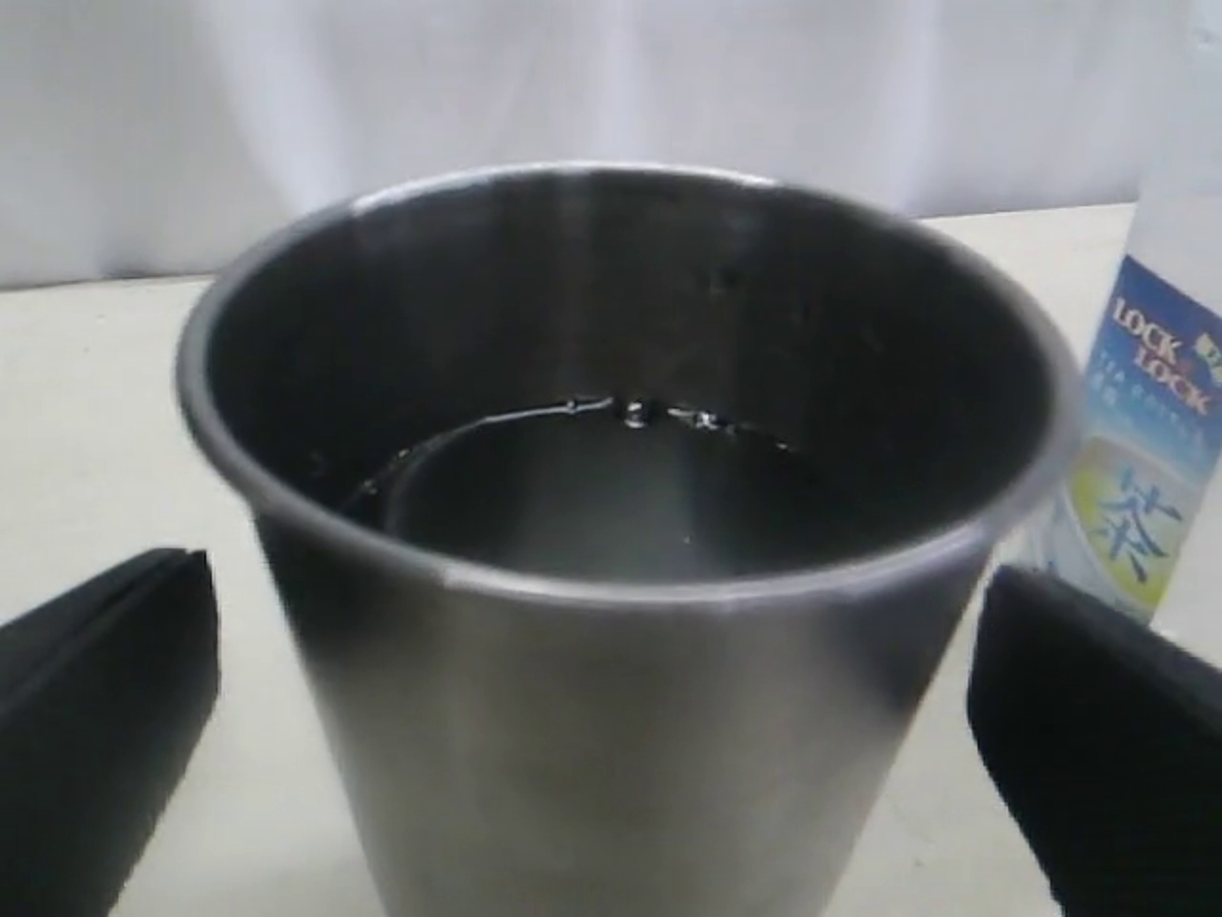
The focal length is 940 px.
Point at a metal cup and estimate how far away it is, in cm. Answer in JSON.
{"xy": [558, 746], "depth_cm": 7.6}
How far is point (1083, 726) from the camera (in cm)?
8.4
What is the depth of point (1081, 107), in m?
0.51
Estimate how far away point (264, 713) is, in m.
0.23
